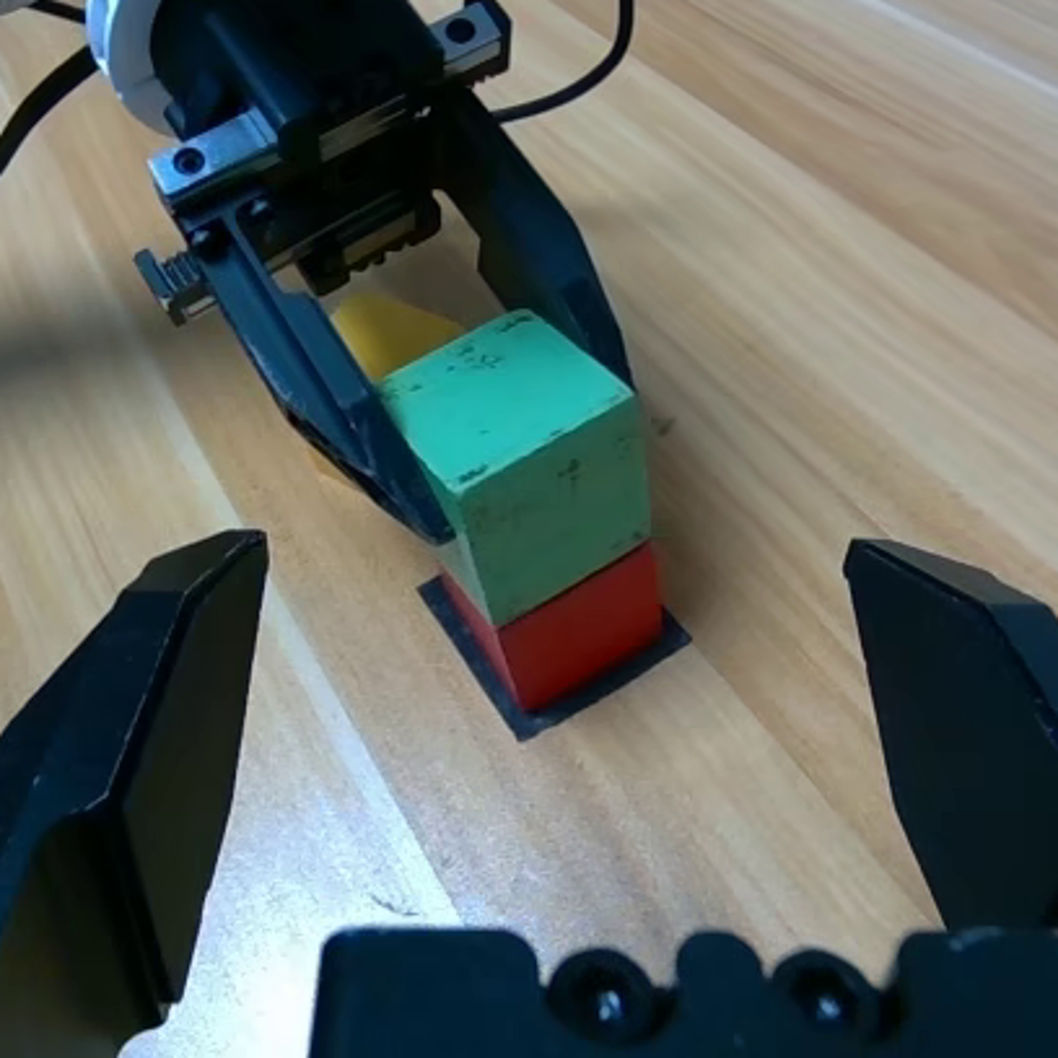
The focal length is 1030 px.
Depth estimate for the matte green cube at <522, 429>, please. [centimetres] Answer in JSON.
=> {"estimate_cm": 20.0}
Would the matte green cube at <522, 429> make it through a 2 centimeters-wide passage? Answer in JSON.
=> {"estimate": false}
